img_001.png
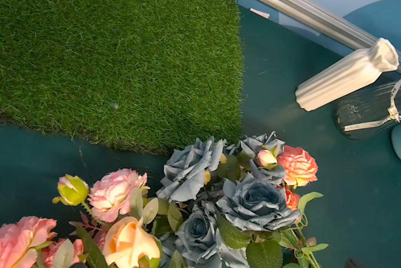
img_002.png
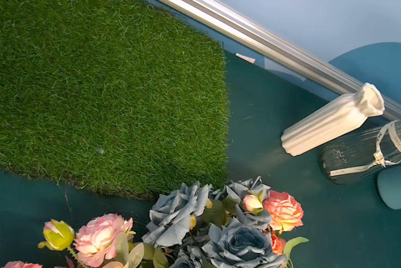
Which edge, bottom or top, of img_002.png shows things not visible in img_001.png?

Top.

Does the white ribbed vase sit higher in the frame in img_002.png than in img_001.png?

No.

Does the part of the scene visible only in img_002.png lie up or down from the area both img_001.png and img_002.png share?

Up.

